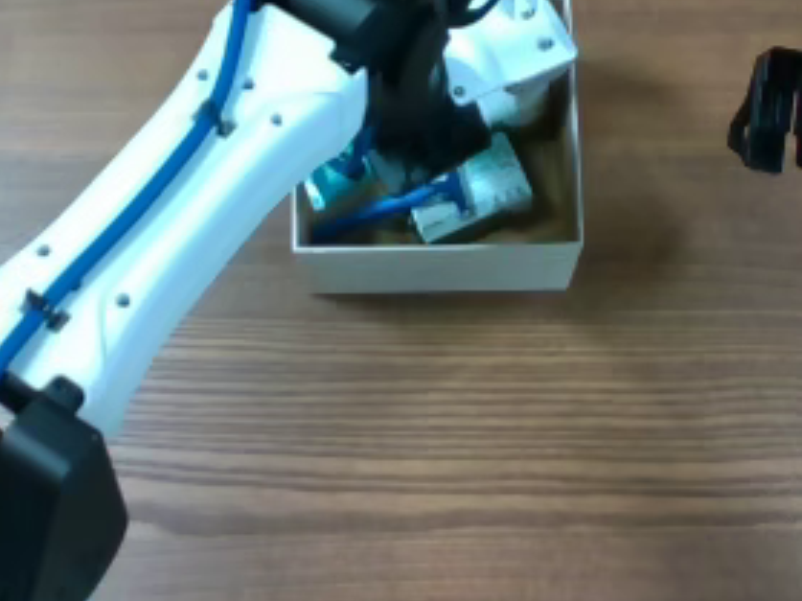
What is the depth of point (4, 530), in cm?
42.9
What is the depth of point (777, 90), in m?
0.72
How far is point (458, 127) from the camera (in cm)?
69.6
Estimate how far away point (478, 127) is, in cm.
69.4
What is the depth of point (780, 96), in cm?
71.7
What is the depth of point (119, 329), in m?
0.44
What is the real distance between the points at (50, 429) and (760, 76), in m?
0.45
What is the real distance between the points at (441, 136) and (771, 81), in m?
0.18
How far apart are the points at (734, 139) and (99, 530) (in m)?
0.47
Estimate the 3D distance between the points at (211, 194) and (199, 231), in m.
0.01
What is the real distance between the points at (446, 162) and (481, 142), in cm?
2.1
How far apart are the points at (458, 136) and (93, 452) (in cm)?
32.7
